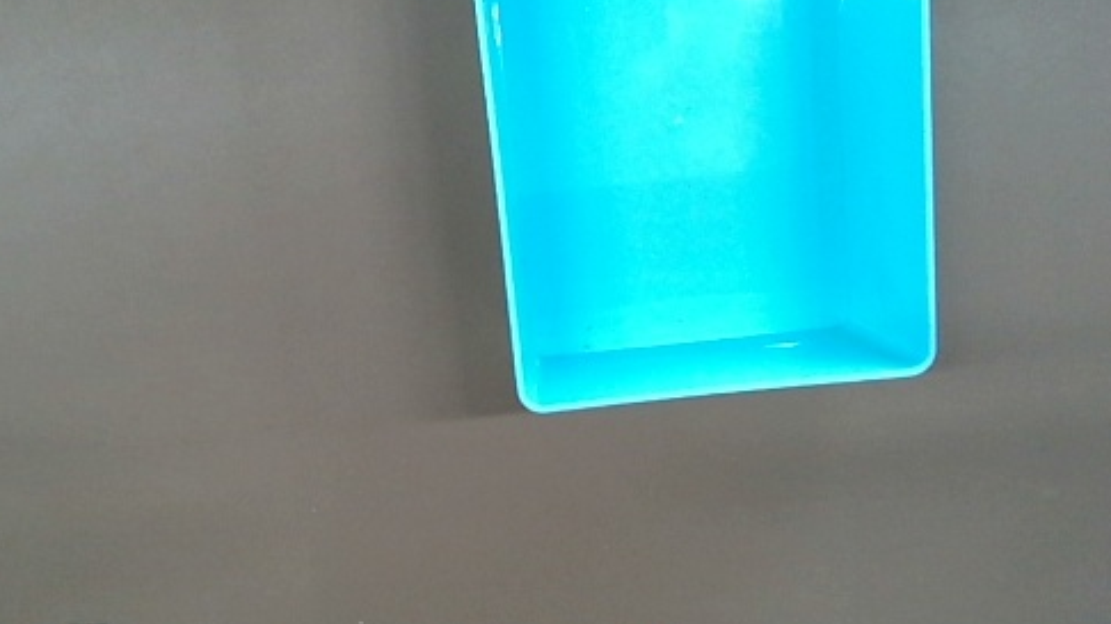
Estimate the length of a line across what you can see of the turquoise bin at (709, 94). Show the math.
Physical size: about 25.9 cm
Edge pixels: (489, 116), (926, 73)
Size in pixels = sqrt((926 - 489)^2 + (116 - 73)^2) = 439 px
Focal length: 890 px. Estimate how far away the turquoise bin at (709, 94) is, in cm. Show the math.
Depth = focal length * physical size / size in pixels = 890 * 25.9 / 439 = 52.5 cm
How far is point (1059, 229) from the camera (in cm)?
58.0
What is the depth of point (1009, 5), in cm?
55.6
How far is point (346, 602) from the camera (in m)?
0.671
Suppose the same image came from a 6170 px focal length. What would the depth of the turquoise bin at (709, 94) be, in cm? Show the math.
Depth = focal length * physical size / size in pixels = 6170 * 25.9 / 439 = 364.0 cm
